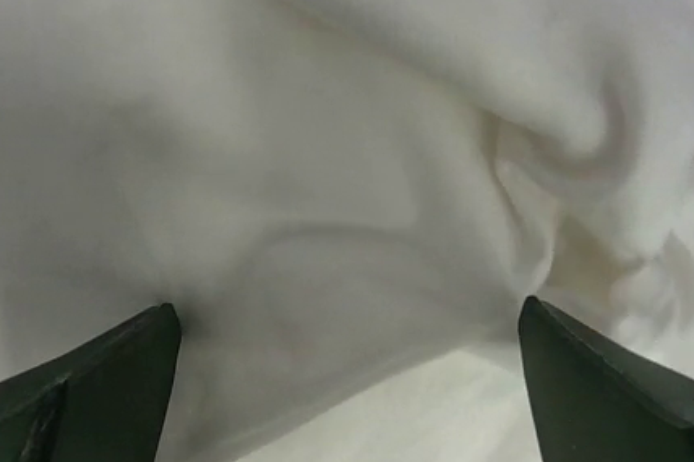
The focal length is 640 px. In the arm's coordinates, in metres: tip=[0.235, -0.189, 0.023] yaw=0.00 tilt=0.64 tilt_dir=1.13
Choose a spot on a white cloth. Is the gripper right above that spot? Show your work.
White cloth: at (85, 140)
Where the gripper would land: (330, 302)
Offset right in the picture ~ -0.052 m
Offset up in the picture ~ 0.043 m
Picture right, in the arm's axes = (cos(yaw), sin(yaw)) = (cos(0.00), sin(0.00)) = (1.000, 0.000)
Picture up, in the arm's axes = (-sin(yaw), cos(yaw)) = (0.000, 1.000)
Move = offset right * picture right + offset up * picture up = -0.052 * (1.000, 0.000) + 0.043 * (0.000, 1.000) = (-0.052, 0.043) m
Goal = tip + move = (0.235, -0.189) + (-0.052, 0.043) = (0.183, -0.146) m
Distance to move = sqrt((-0.052)**2 + 0.043**2) = 0.067 m
Lined up (within 0.02 m)? 0.067 >= 0.02, so no
